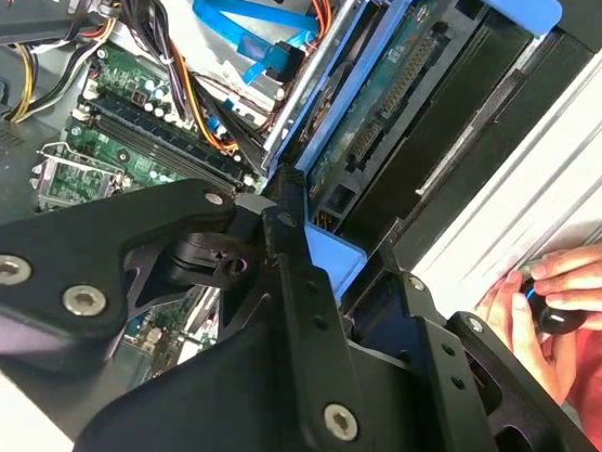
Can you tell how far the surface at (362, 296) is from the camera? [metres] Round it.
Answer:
0.13 m
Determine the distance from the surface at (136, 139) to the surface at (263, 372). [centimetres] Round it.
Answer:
34 cm
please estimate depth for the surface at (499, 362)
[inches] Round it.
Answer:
4 in
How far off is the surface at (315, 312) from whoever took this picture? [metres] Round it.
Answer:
0.08 m
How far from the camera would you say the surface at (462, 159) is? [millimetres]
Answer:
213 mm
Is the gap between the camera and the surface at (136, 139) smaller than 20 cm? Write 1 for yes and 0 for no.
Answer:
0
